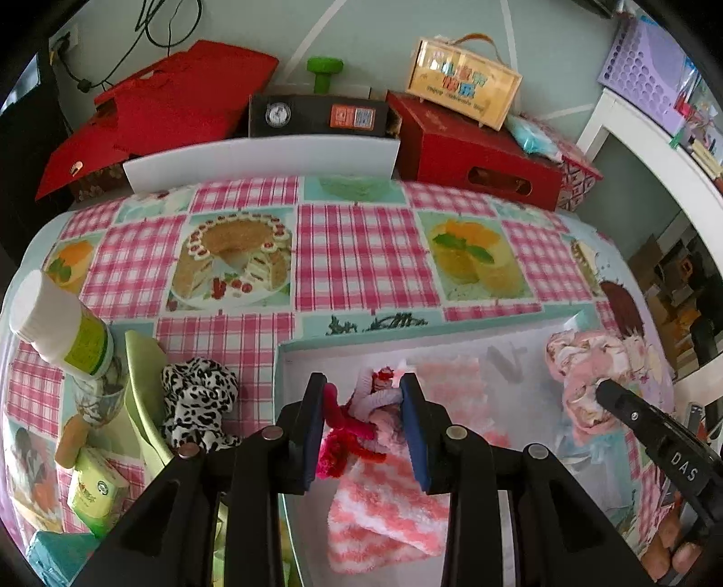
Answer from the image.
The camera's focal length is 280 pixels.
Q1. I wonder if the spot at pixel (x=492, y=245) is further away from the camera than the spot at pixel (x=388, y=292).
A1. yes

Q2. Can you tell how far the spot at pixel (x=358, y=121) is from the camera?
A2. roughly 0.298 m

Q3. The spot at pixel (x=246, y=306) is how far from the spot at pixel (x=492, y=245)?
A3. roughly 0.262 m

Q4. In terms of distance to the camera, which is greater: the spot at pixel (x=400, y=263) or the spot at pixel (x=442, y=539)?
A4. the spot at pixel (x=400, y=263)

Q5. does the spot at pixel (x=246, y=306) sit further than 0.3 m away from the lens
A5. no

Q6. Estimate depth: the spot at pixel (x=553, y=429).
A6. roughly 0.184 m

